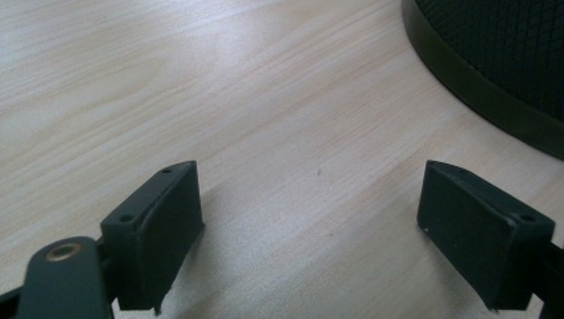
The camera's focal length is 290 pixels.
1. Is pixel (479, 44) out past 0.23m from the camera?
No.
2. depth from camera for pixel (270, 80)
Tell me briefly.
Relative to the camera, pixel (270, 80) sits at a depth of 0.143m.
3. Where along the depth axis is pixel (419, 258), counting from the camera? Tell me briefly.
The estimated depth of pixel (419, 258) from the camera is 0.107m.
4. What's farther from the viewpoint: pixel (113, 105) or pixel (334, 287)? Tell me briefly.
Comparing how far pixel (113, 105) and pixel (334, 287) are from the camera, the farther is pixel (113, 105).
